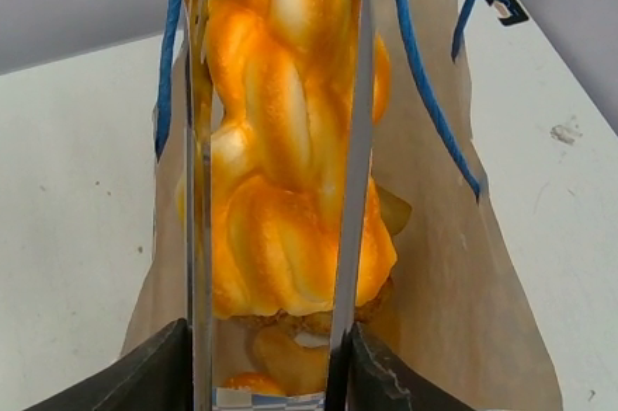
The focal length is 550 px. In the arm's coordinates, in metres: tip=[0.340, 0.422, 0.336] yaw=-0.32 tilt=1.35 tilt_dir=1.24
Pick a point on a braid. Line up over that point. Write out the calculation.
Braid: at (284, 167)
Going straight down, the gripper lands at: (268, 376)
Gap right in the image ~ 0.004 m
Gap up in the image ~ 0.055 m
Image right, in the arm's axes = (cos(yaw), sin(yaw)) = (cos(-0.32), sin(-0.32)) = (0.949, -0.315)
Image up, in the arm's axes = (-sin(yaw), cos(yaw)) = (0.315, 0.949)
Move = gap right * image right + gap up * image up = 0.004 * (0.949, -0.315) + 0.055 * (0.315, 0.949) = (0.021, 0.051) m
Goal = tip + move = (0.340, 0.422) + (0.021, 0.051) = (0.361, 0.473) m
Length of the move = sqrt(0.021**2 + 0.051**2) = 0.055 m
Lined up already (within 0.02 m)? 0.055 >= 0.02, so no
